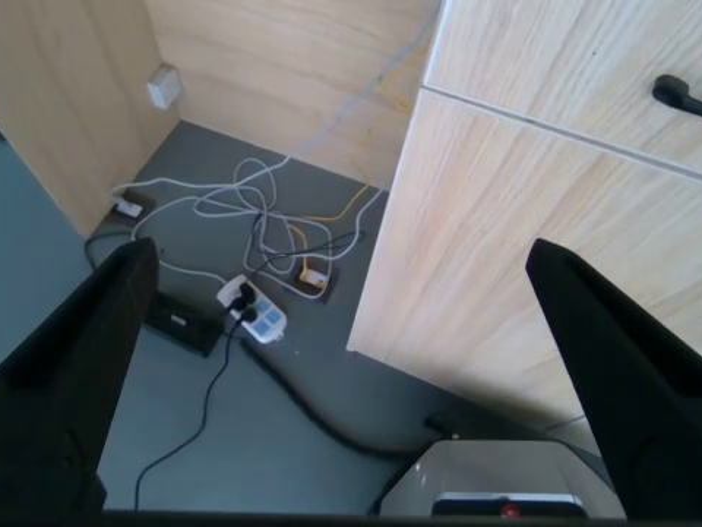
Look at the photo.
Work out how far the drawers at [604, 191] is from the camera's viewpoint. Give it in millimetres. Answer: 457
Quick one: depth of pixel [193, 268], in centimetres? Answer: 112
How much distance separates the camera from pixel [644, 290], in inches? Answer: 22
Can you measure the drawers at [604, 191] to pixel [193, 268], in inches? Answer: 35
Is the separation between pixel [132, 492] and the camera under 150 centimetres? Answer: Yes
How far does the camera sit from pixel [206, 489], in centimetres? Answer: 91
